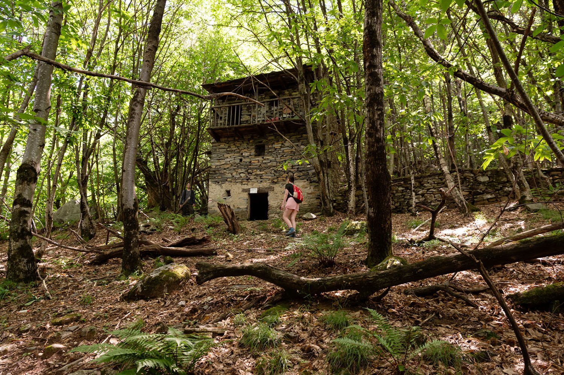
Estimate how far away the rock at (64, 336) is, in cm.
322.1
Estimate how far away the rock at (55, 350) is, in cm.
293.6
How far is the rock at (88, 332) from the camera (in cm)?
317.6
